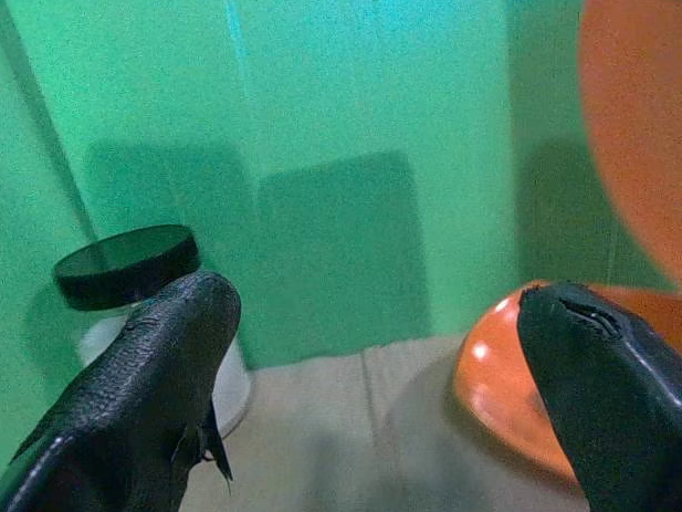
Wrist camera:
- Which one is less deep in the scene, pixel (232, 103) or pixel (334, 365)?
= pixel (232, 103)
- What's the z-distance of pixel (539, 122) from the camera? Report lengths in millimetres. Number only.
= 364
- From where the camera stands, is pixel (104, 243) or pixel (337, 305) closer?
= pixel (104, 243)
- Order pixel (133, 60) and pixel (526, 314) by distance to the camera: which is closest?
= pixel (526, 314)
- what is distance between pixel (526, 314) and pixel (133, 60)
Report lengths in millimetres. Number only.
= 346
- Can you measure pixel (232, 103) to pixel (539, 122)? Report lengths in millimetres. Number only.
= 244
